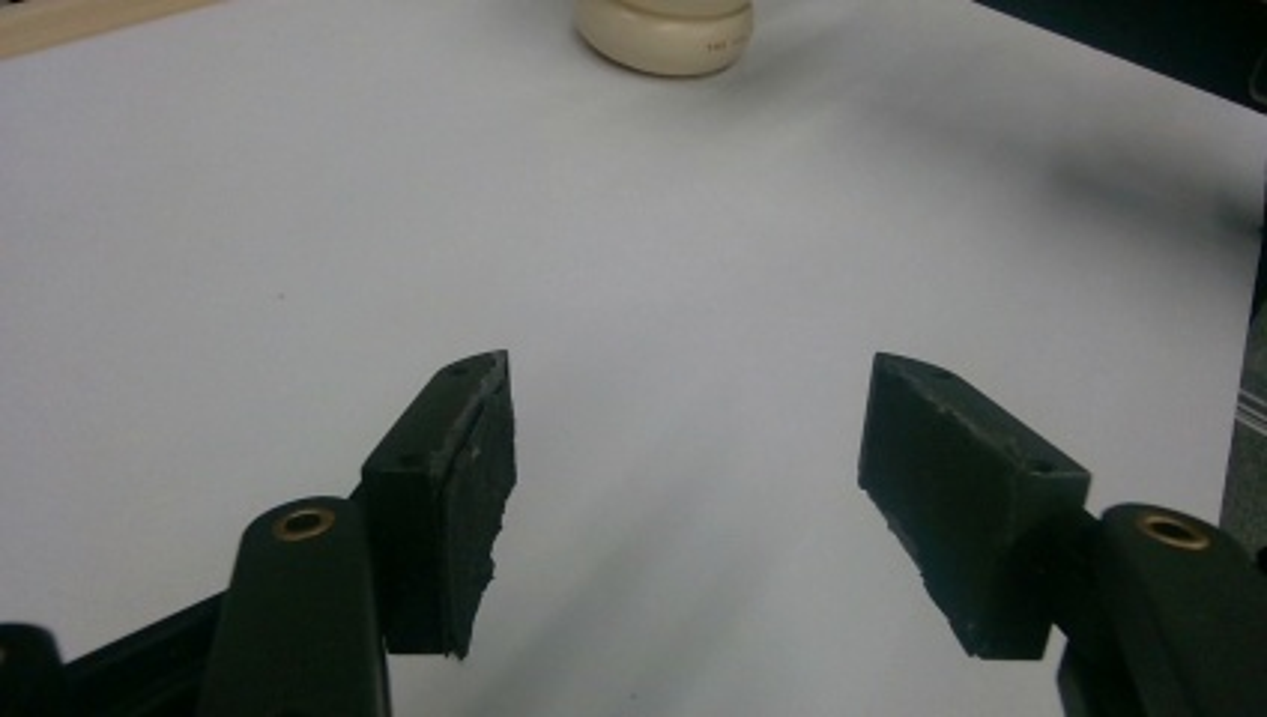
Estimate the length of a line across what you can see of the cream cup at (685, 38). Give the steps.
Physical size ≈ 9.1 cm
Opposite edges: (581, 38), (748, 38)
Size in the image = 748 − 581 = 167 px
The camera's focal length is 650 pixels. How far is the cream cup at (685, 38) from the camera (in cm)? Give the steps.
Depth = focal length × physical size / size in the image = 650 × 9.1 / 167 = 35.4 cm
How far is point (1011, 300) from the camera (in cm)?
28.3
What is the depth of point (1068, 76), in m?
0.42
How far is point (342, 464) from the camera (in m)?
0.20
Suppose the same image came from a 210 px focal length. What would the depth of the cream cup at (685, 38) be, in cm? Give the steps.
Depth = focal length × physical size / size in the image = 210 × 9.1 / 167 = 11.4 cm
